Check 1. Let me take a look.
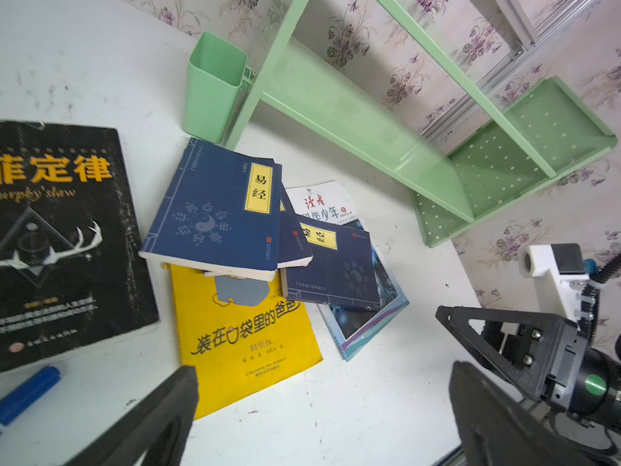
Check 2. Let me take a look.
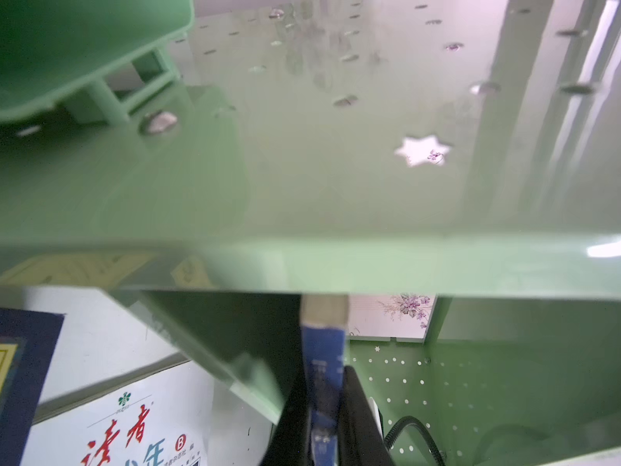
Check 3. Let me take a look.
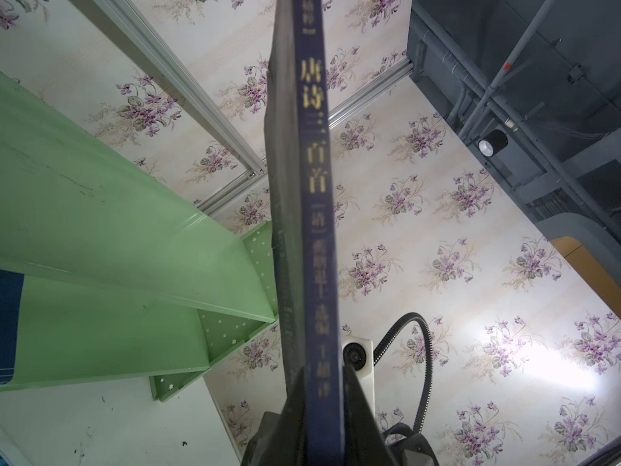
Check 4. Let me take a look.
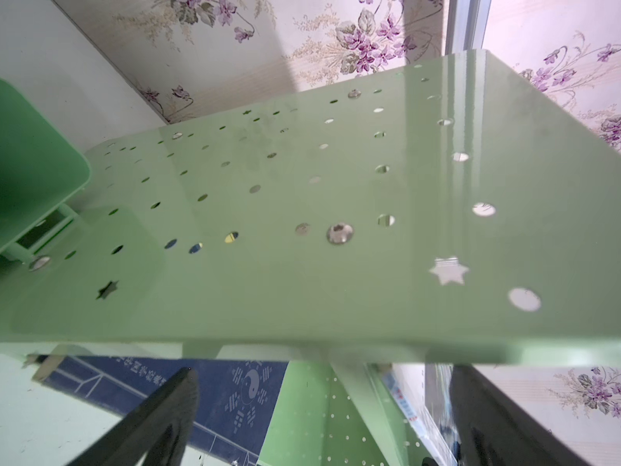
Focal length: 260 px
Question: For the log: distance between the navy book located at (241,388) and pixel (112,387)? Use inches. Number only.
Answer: 4.1

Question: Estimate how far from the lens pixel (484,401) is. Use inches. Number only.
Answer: 2.9

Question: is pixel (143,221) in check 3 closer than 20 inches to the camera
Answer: yes

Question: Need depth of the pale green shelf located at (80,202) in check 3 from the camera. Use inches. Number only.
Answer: 9.6

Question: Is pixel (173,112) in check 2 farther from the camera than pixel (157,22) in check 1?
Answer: no

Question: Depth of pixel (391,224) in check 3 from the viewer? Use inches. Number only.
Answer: 29.5

